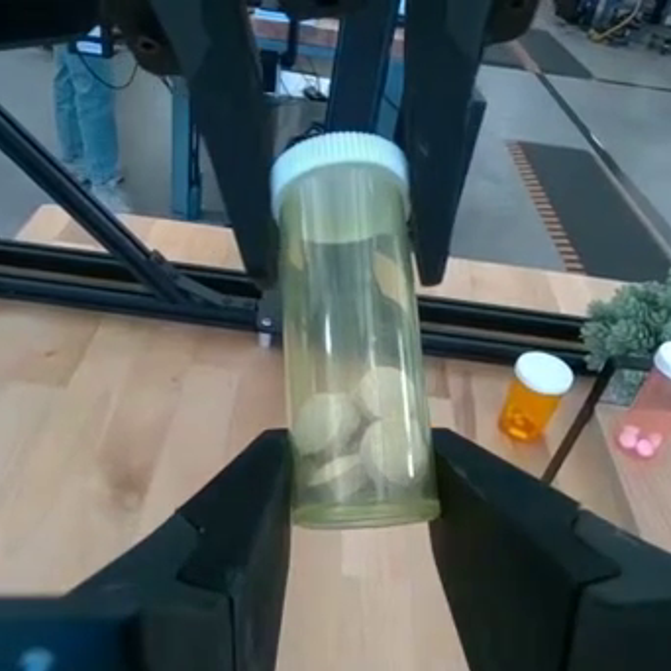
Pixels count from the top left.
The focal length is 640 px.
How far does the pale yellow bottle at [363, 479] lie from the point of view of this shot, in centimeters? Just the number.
9.1
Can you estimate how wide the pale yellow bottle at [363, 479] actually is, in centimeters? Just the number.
2.2
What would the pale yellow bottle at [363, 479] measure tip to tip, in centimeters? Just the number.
6.5
